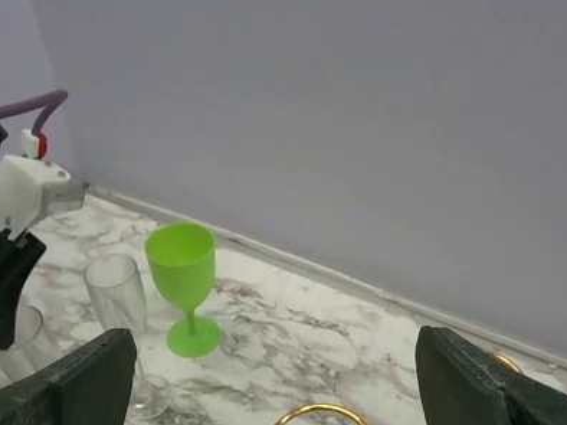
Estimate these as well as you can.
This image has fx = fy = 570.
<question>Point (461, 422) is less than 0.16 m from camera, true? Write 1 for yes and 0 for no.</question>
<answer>1</answer>
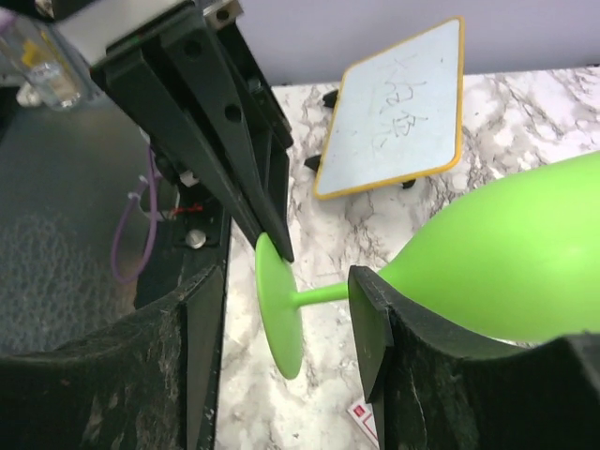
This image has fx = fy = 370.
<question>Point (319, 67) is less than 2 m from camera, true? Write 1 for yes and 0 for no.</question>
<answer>1</answer>
